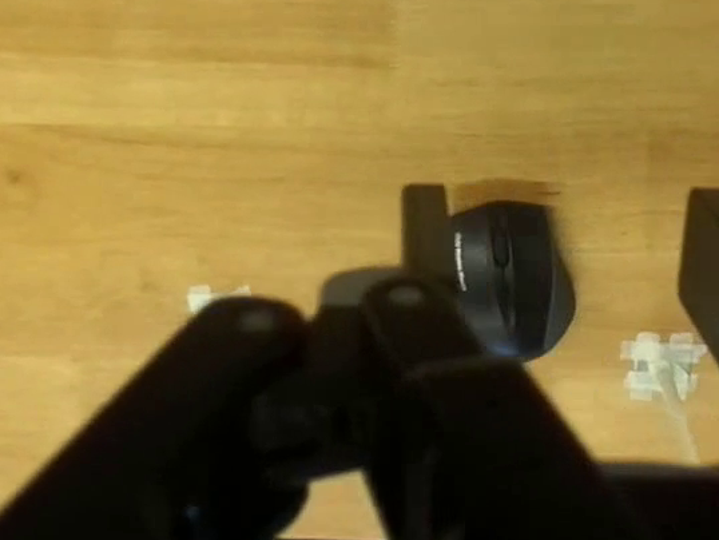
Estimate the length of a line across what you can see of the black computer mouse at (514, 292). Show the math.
True size ≈ 8.9 cm
Opposite edges: (486, 205), (535, 357)
Size in the image = √((535 - 486)² + (357 - 205)²) = 160 px
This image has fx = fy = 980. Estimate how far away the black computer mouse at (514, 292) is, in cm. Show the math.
Depth = focal length × true size / size in the image = 980 × 8.9 / 160 = 54.5 cm
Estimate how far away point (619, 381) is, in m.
0.572
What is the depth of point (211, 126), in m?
0.516
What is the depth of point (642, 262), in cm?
53.7
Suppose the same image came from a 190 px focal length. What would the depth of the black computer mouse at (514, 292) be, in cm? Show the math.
Depth = focal length × true size / size in the image = 190 × 8.9 / 160 = 10.6 cm
